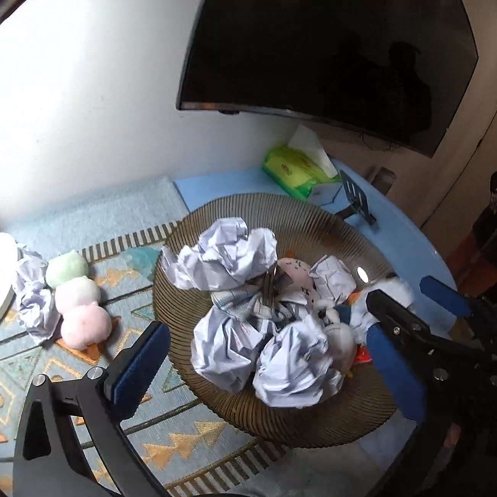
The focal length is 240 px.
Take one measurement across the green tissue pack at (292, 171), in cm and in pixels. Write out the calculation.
True size ≈ 15.1 cm
Edges: (266, 155), (334, 197)
Size in pixels = √((334 − 266)² + (197 − 155)²) = 80 px
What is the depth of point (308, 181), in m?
0.37
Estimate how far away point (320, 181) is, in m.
0.38
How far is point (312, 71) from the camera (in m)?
0.21
